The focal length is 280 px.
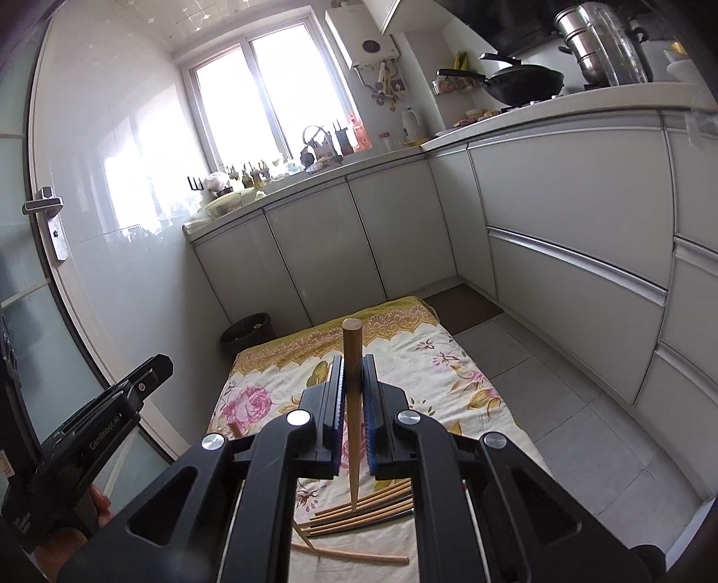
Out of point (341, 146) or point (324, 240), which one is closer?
point (324, 240)

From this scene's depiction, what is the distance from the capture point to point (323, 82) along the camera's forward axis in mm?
1508

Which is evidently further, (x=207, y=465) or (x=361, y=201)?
(x=361, y=201)

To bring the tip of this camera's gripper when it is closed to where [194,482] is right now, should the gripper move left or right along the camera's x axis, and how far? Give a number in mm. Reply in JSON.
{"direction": "left", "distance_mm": 42}

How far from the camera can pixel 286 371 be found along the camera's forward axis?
0.702m

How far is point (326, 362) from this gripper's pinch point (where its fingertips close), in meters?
0.570

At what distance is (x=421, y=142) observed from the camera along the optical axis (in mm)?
1410

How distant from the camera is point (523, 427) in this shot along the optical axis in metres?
0.598

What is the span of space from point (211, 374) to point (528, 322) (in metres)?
1.254

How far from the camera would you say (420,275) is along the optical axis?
1.385m

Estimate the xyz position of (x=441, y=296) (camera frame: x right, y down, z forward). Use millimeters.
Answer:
(470, -6, 1431)

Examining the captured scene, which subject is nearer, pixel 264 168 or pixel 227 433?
pixel 227 433

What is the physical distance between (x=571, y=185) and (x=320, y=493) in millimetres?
788

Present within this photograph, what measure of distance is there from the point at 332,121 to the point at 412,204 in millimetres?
938

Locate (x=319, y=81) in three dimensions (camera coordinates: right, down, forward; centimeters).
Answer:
(-24.0, -152.2, 150.3)

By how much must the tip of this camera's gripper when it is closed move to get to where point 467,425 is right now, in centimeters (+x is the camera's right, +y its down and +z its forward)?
(17.8, 16.6, 24.7)

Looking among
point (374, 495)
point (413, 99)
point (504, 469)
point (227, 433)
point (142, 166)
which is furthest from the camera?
point (413, 99)

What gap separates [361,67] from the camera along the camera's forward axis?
1.326m

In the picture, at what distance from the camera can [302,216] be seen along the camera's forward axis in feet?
3.945

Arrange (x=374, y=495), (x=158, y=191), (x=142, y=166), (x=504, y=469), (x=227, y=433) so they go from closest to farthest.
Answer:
(x=504, y=469)
(x=374, y=495)
(x=227, y=433)
(x=142, y=166)
(x=158, y=191)

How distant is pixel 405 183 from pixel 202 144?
58.64 inches

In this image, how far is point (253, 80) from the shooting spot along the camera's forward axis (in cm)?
143.9

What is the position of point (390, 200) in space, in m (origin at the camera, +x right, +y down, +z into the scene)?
(0.169, -0.451, 1.225)

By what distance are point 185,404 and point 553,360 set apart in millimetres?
1246

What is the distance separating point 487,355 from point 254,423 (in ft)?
2.648

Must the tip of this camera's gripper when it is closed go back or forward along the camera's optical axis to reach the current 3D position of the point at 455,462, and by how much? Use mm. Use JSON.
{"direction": "back", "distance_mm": 68}

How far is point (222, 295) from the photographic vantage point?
1.282 m
